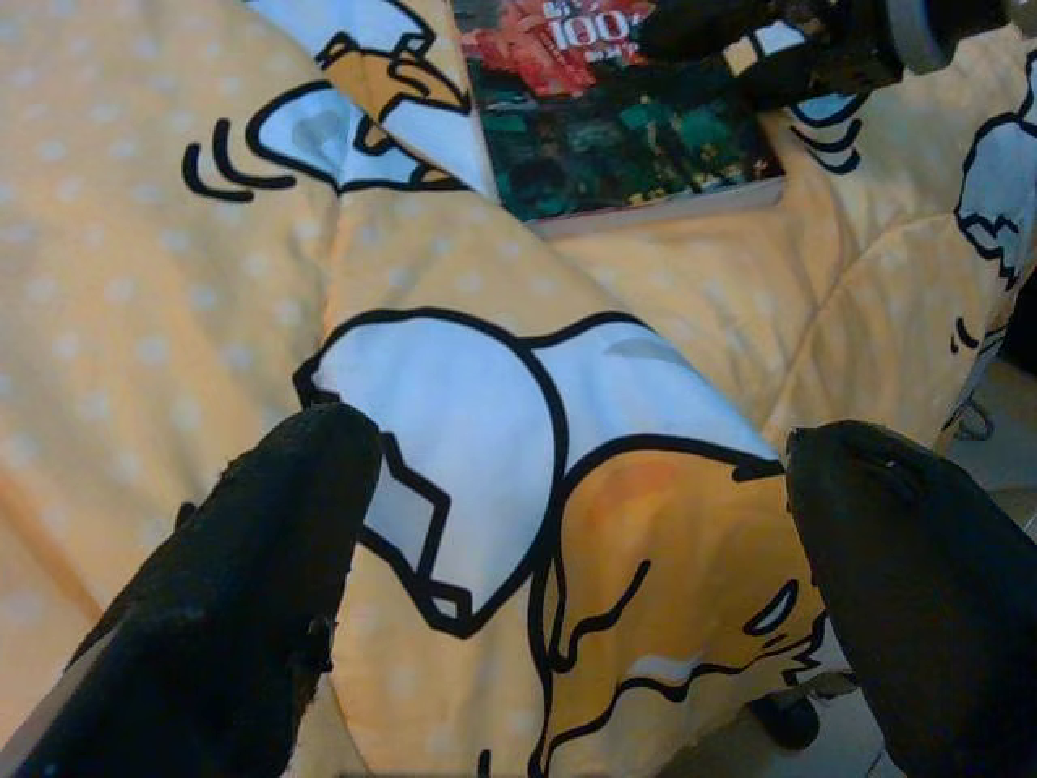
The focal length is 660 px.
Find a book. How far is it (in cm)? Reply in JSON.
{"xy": [603, 136], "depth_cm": 33.2}
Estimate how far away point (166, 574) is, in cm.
6.3
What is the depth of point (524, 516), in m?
0.239
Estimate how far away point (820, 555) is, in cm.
9.0
